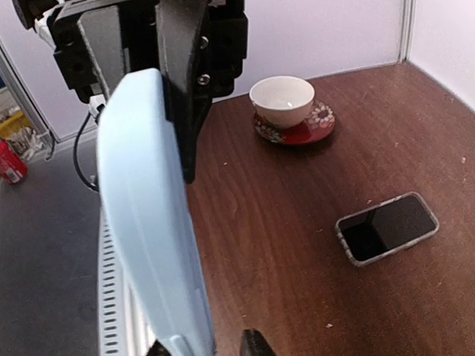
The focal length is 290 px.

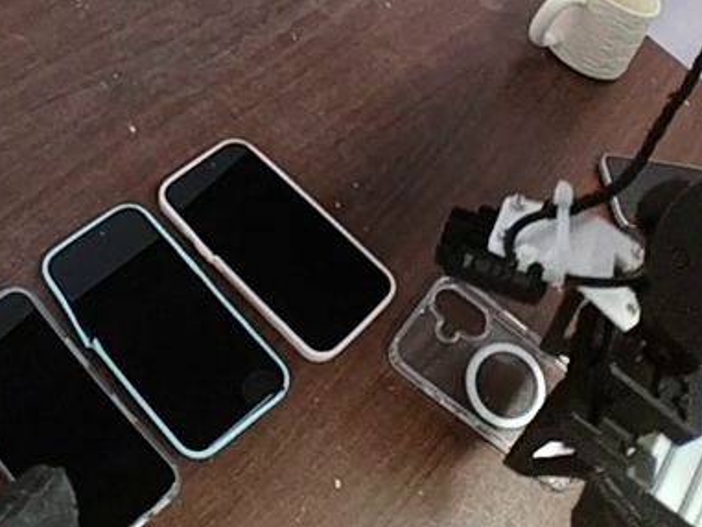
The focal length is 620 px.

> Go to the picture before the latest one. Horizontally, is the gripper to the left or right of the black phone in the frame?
Left
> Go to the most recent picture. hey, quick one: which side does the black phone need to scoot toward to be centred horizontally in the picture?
Right
